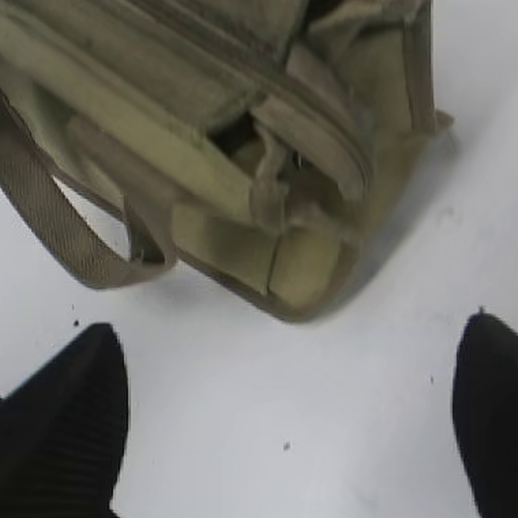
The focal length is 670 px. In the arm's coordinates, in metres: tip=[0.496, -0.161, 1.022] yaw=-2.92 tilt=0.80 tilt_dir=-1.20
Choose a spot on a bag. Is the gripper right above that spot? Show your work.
Bag: pixel (201, 70)
Where the gripper would land: (354, 451)
Error right in the image ≈ -0.047 m
Error up in the image ≈ 0.135 m
Image right, in the arm's axes = (cos(yaw), sin(yaw)) = (cos(-2.92), sin(-2.92)) = (-0.976, -0.220)
Image up, in the arm's axes = (-sin(yaw), cos(yaw)) = (0.220, -0.976)
Move = error right × image right + error up × image up = -0.047 × (-0.976, -0.220) + 0.135 × (0.220, -0.976) = (0.076, -0.121) m
Target = tip + move = (0.496, -0.161) + (0.076, -0.121) = (0.572, -0.282) m
Length of the move = √(0.076² + (-0.121)²) = 0.143 m
Lined up (within 0.02 m)? 0.143 ≥ 0.02, so no
